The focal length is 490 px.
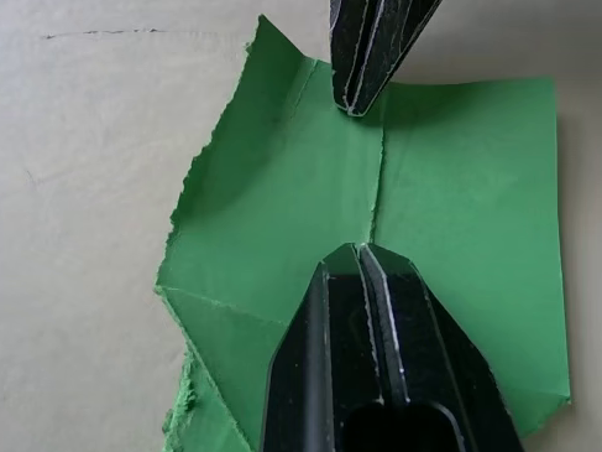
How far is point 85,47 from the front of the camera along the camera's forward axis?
5.33 inches

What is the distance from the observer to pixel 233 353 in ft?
0.298

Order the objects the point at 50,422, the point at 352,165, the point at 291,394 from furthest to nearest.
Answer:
the point at 352,165 > the point at 50,422 > the point at 291,394

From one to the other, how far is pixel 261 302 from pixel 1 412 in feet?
0.166

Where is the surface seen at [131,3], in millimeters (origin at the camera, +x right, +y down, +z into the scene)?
(-50, -66, 145)

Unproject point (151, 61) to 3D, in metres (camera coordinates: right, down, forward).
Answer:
(-0.041, -0.045, 0.134)

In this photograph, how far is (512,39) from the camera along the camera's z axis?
0.140 meters

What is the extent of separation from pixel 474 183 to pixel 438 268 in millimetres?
23

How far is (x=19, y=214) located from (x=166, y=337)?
4.6 cm

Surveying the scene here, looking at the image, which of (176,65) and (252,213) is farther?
(176,65)

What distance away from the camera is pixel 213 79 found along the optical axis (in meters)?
0.131

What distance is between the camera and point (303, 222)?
0.107m

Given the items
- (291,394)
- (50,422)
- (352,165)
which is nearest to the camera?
(291,394)

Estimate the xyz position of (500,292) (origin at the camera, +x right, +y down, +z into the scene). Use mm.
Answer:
(41, 14, 99)

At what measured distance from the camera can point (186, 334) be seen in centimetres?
9.2

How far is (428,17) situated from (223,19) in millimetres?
62

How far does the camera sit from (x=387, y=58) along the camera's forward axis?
0.111m

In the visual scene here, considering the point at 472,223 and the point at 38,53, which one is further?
the point at 38,53

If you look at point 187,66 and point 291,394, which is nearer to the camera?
point 291,394

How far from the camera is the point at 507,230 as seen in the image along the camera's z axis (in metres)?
0.106

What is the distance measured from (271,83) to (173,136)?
28mm

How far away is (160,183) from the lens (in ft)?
0.373

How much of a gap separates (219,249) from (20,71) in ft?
0.259
